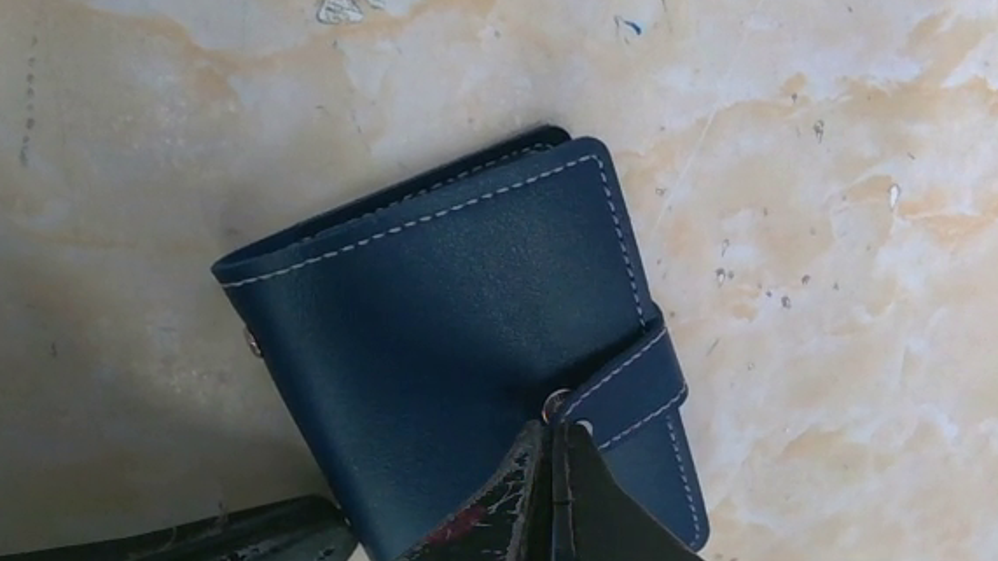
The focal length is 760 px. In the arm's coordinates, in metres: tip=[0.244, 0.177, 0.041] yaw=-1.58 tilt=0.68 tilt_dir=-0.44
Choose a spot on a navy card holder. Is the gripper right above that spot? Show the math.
Navy card holder: pixel (430, 327)
Spot straight below the gripper: (537, 412)
Gap right in the picture ≈ -0.021 m
Gap up in the picture ≈ 0.020 m
Picture right, in the arm's axes = (cos(yaw), sin(yaw)) = (cos(-1.58), sin(-1.58)) = (-0.009, -1.000)
Picture up, in the arm's axes = (-sin(yaw), cos(yaw)) = (1.000, -0.009)
Move = gap right × picture right + gap up × picture up = -0.021 × (-0.009, -1.000) + 0.020 × (1.000, -0.009) = (0.020, 0.021) m
Target = tip + move = (0.244, 0.177) + (0.020, 0.021) = (0.264, 0.198) m
Distance to move = √(0.020² + 0.021²) = 0.029 m
Lined up (within 0.02 m)? 0.029 ≥ 0.02, so no
